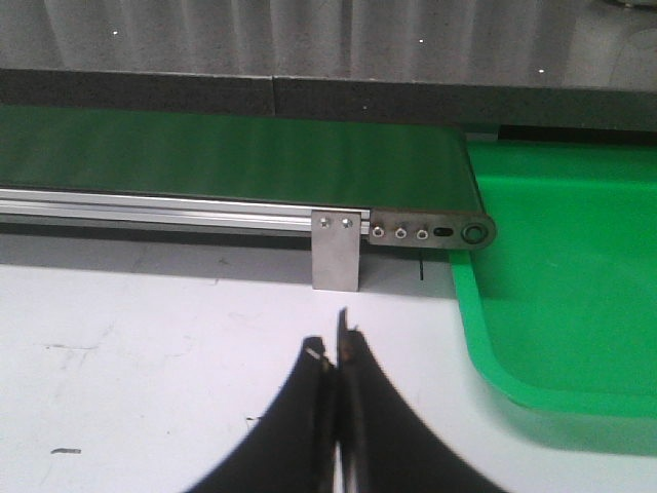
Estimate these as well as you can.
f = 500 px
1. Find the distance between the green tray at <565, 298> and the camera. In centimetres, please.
Roughly 36.3 centimetres.
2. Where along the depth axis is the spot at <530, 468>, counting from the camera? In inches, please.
Roughly 10.2 inches.
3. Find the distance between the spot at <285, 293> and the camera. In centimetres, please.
Roughly 37.0 centimetres.
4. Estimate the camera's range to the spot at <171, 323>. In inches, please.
Roughly 13.6 inches.
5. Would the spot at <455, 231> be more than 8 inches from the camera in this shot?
Yes.
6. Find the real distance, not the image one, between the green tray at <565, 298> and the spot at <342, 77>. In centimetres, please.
Roughly 28.2 centimetres.
